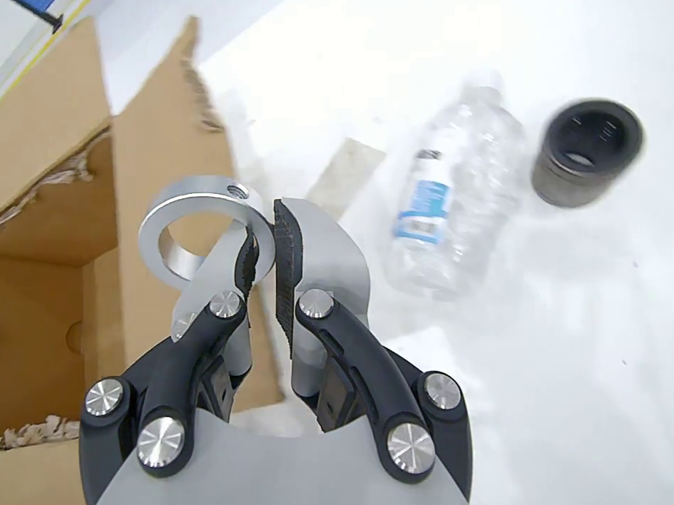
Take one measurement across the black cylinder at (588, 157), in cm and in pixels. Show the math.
Physical size ≈ 5.1 cm
Endpoints: (549, 122), (615, 180)
Size in the image = √((615 - 549)² + (180 - 122)²) = 88 px
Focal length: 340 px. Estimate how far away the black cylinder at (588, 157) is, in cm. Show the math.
Depth = focal length · physical size / size in the image = 340 · 5.1 / 88 = 19.7 cm
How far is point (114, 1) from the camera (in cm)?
228.4
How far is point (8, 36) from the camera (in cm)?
262.9
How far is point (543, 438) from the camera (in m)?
0.219
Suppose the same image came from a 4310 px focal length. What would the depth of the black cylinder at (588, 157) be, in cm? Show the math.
Depth = focal length · physical size / size in the image = 4310 · 5.1 / 88 = 249.8 cm
